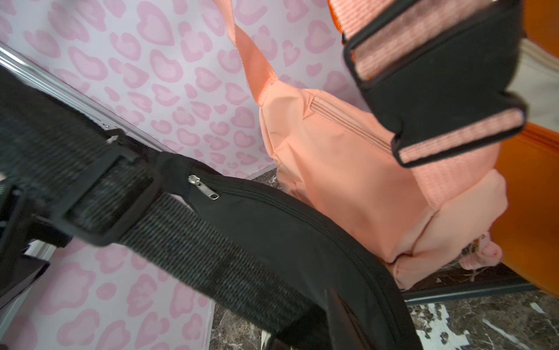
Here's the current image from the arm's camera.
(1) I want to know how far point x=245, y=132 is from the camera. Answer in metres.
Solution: 0.677
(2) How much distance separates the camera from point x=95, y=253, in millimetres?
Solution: 484
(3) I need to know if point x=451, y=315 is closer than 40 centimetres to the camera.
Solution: Yep.
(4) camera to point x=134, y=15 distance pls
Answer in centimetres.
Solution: 44.1
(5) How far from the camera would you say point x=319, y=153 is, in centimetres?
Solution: 25.5
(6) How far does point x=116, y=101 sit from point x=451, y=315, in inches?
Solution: 32.6
